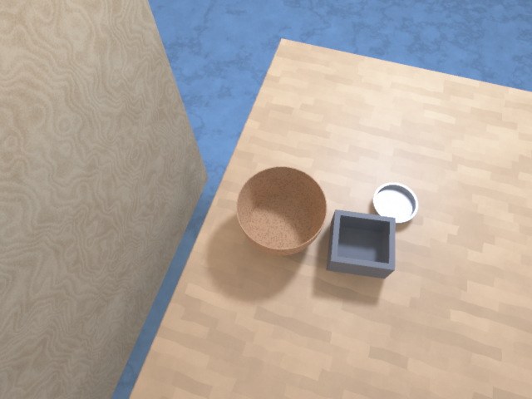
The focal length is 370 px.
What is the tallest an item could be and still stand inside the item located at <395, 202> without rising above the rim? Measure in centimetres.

1.2cm

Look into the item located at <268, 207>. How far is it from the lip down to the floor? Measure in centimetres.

6.0cm

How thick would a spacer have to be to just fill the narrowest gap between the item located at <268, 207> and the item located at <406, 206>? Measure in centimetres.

7.8cm

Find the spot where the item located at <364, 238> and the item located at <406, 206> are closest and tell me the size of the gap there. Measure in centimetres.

0.7cm

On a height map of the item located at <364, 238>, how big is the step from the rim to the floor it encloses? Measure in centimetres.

3.8cm

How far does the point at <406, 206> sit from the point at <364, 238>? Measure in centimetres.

7.9cm

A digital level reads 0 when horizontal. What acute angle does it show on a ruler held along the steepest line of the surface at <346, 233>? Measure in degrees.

0 deg

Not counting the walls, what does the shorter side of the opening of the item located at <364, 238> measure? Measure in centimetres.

5.4cm

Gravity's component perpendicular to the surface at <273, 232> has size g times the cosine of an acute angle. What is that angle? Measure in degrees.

0 deg

